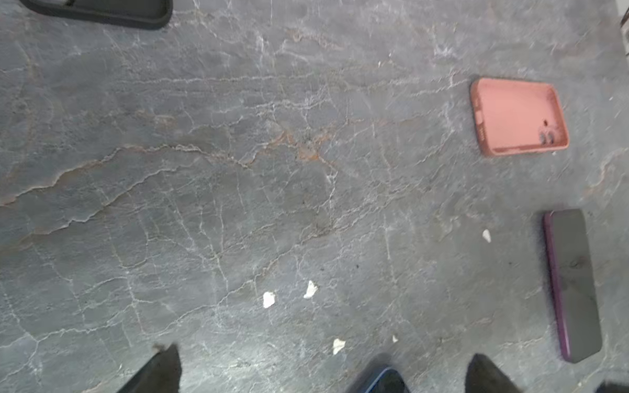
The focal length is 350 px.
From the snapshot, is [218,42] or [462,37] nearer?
[218,42]

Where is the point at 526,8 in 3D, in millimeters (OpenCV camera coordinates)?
(264, -220, 415)

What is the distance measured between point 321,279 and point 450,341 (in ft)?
0.44

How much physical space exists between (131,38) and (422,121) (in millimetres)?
229

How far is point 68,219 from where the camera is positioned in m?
0.18

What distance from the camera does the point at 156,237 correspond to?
0.20 metres

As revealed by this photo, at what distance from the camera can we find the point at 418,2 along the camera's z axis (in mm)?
320

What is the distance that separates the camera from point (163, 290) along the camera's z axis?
197mm

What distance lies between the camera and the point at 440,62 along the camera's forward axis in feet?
1.07

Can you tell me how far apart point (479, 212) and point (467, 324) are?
0.09 meters

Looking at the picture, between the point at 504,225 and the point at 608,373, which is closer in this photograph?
the point at 504,225

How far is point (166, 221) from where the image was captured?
201 mm

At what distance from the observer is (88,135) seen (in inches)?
7.32

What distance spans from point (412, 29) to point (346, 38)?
7.9 centimetres

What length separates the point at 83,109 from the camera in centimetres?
18.6

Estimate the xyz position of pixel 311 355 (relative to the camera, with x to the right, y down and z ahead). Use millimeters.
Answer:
(-2, 95, 236)

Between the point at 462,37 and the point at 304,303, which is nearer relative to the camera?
the point at 304,303
